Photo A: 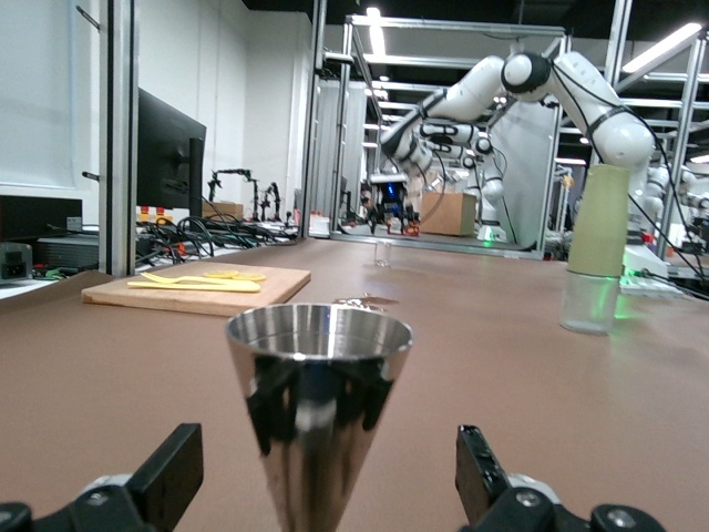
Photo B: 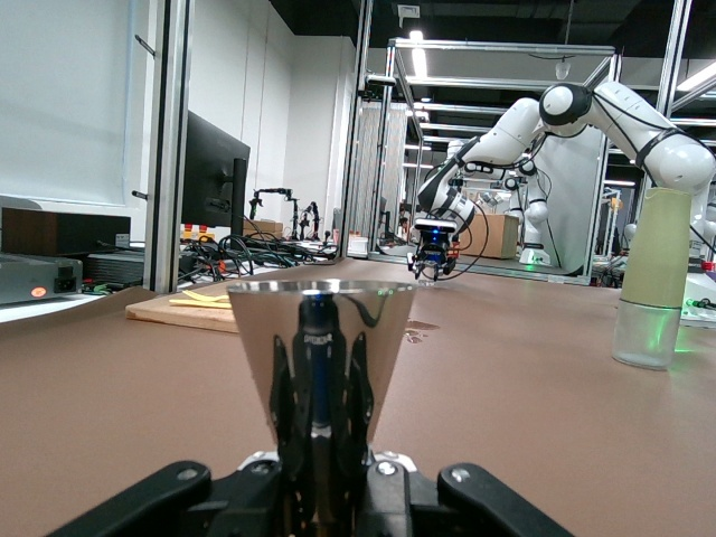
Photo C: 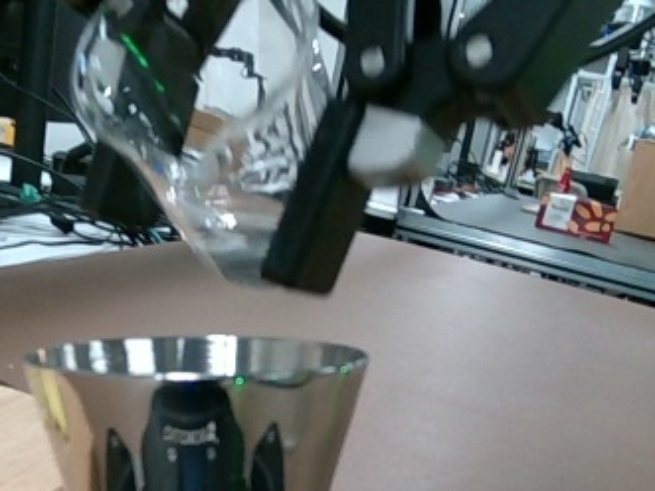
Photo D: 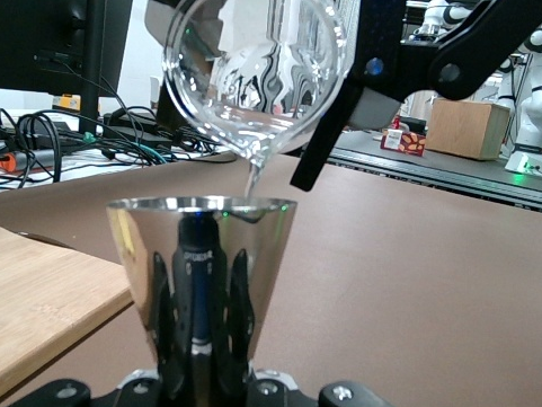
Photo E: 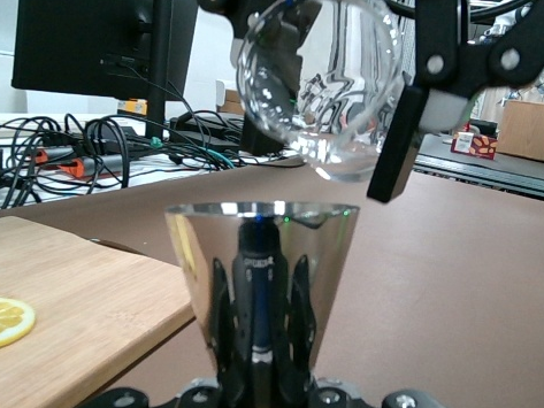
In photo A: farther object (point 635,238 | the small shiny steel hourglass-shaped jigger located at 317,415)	point 635,238
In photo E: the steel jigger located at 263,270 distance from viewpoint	0.092 meters
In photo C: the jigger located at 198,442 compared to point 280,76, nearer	the jigger located at 198,442
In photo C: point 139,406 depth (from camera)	0.080 meters
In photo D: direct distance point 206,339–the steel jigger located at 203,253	0.021 meters
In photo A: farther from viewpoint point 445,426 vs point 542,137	point 542,137
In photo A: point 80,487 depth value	0.213 meters
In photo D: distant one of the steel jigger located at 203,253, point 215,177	point 215,177
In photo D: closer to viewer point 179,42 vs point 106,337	point 179,42
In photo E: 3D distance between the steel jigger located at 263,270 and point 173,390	0.205 meters
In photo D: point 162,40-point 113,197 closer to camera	point 162,40
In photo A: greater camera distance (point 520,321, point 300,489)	point 520,321
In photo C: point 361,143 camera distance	0.172 meters
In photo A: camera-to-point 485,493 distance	0.113 meters
